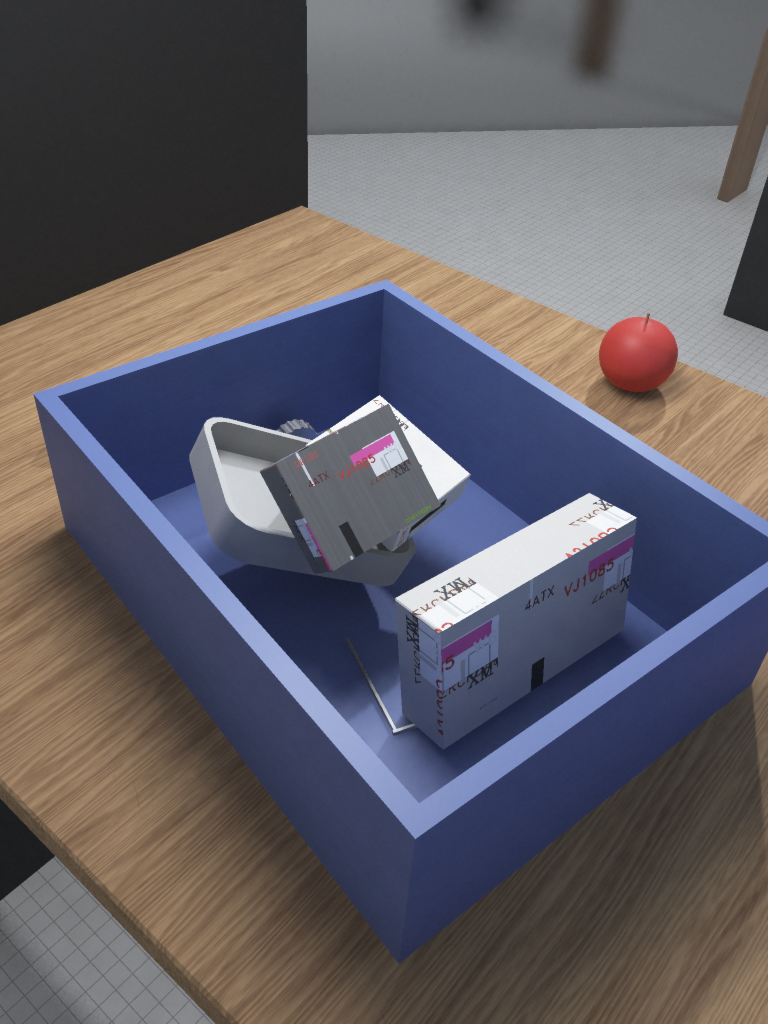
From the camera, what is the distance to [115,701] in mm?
576

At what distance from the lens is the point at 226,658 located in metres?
0.50

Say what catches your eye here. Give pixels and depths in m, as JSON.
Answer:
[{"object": "hex key", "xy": [376, 694], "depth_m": 0.582}]

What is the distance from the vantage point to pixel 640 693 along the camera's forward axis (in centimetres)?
46.9

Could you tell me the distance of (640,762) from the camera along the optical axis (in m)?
0.54

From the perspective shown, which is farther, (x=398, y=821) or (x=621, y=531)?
(x=621, y=531)

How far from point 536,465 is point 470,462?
7.7cm

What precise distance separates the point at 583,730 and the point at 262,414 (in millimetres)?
398

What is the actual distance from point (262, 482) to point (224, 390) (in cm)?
10.4

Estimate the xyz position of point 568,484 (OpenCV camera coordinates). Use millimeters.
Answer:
(132, -20, 662)

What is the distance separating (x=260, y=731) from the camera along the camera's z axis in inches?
19.66

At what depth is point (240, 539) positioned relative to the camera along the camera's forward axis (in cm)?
55.3

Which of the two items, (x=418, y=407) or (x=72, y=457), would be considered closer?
(x=72, y=457)

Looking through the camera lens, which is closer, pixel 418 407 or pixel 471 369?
pixel 471 369

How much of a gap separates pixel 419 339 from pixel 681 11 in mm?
3756

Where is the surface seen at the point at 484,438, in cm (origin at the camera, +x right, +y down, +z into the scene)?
(7.8, -5.7, 71.9)

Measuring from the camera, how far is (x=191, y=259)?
3.393 feet

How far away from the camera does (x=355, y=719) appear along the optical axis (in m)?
0.57
